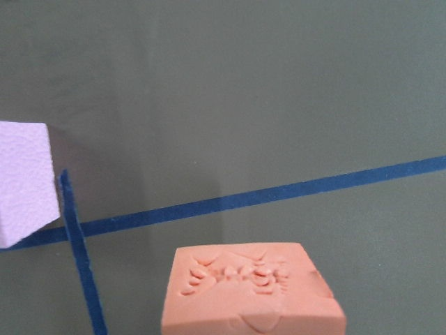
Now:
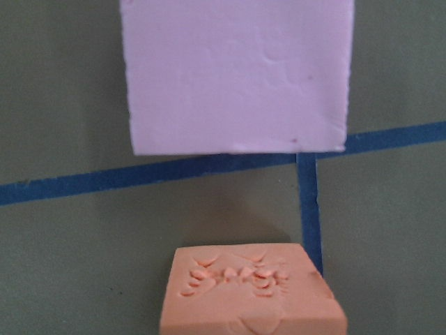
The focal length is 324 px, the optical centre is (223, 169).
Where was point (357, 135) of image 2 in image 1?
[110, 218]
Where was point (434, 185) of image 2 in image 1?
hidden
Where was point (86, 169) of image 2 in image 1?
out of view
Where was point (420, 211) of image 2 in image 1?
hidden
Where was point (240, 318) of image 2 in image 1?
moved
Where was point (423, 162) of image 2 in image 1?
[166, 235]
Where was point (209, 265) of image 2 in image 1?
moved
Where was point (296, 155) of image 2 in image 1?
[65, 235]
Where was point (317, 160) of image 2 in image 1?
[82, 238]
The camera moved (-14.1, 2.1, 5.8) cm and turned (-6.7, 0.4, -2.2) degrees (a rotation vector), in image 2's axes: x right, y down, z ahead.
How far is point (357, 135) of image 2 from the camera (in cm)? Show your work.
Same point in image 1: (110, 218)
Lens distortion: small
Without the rotation = (110, 218) rotated by (6.7, -0.4, 2.2) degrees = (108, 175)
Disparity in x = 108 - 357 = -249 px
Pixels from centre = 108 - 223 = -115 px
Depth = (focal length * move right - pixels from centre * move ahead) / disparity = (324 * (-14.1) - (-115) * 5.8) / (-249) = (-4568.4 - (-667)) / (-249) = -3901.4 / (-249) = 15.7 cm
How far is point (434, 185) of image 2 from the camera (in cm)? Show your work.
Same point in image 1: hidden, so can't triangulate
Estimated depth ≈ 16.6 cm
